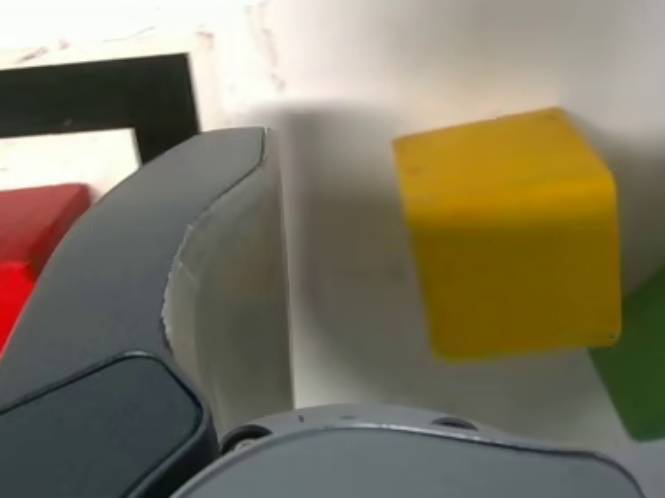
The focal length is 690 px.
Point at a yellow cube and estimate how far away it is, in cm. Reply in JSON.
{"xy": [509, 197], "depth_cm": 13.3}
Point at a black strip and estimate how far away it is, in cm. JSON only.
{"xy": [143, 93], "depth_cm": 17.3}
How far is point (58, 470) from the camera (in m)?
0.064
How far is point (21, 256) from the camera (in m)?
0.154
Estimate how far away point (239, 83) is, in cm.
16.9
